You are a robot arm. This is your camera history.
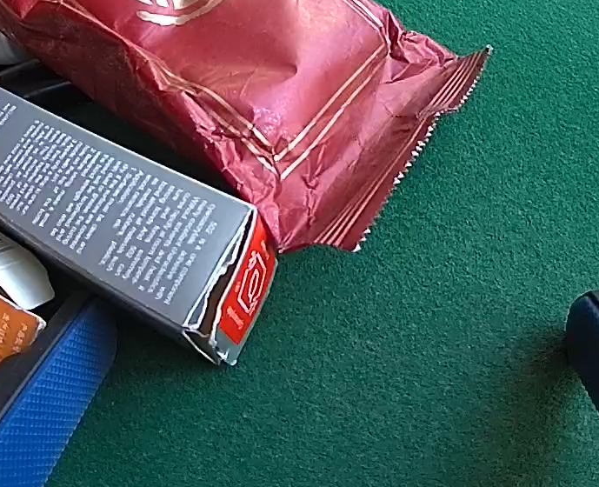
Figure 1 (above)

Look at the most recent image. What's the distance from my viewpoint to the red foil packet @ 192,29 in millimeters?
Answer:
around 118 mm
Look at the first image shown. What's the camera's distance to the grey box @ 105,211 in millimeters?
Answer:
around 102 mm
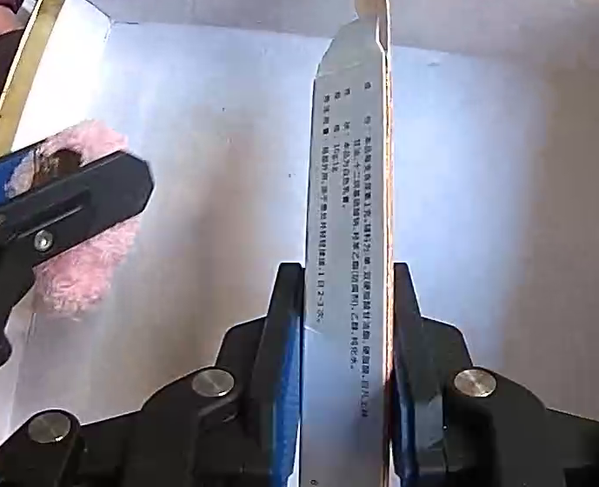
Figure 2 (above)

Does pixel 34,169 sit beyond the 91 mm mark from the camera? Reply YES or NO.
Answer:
YES
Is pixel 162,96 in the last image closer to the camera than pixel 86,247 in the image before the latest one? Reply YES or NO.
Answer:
NO
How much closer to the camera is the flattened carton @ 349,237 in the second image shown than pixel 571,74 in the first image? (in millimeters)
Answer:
37 mm
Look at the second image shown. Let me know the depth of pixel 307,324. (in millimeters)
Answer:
around 108 mm
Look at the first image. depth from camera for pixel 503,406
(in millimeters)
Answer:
around 106 mm
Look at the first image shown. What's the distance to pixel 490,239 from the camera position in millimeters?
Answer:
around 123 mm
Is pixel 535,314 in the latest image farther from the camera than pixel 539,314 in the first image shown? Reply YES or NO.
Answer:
YES
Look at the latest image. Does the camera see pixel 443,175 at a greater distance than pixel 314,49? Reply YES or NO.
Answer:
NO
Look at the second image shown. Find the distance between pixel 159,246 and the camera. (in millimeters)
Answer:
around 197 mm
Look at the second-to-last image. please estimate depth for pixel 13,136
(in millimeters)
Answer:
around 112 mm
